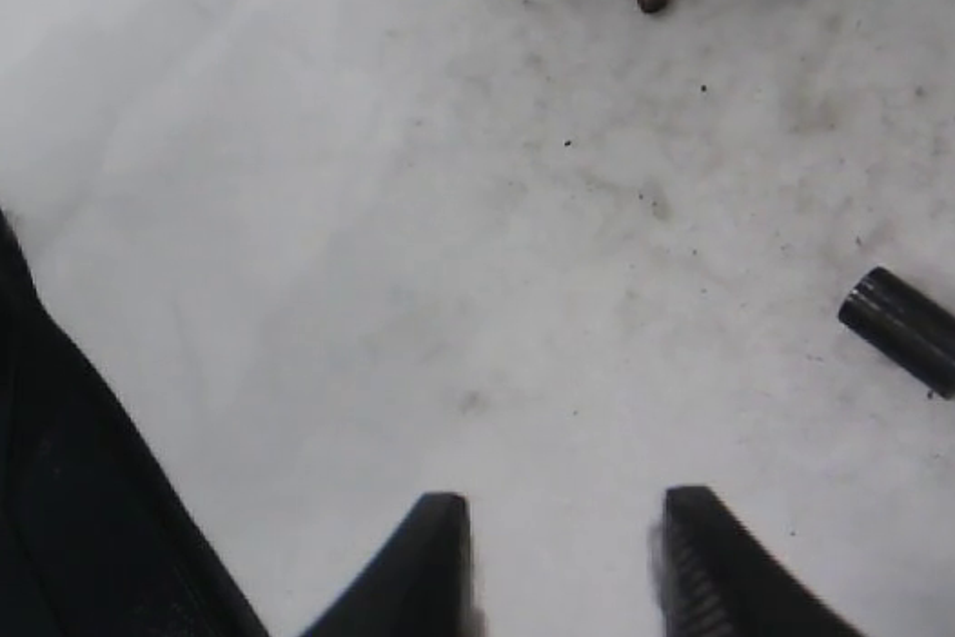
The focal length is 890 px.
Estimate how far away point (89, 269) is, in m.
0.392
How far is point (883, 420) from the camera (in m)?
0.235
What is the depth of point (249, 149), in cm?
35.5
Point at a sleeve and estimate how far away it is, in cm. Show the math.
Position in the image: (914, 333)
Endpoints: (894, 360), (936, 303)
Span in pixels = sqrt((936 - 894)**2 + (360 - 303)**2) = 71 px
Real span ~ 1.7 cm
Depth = focal length * real span / span in pixels = 890 * 1.7 / 71 = 21.3 cm
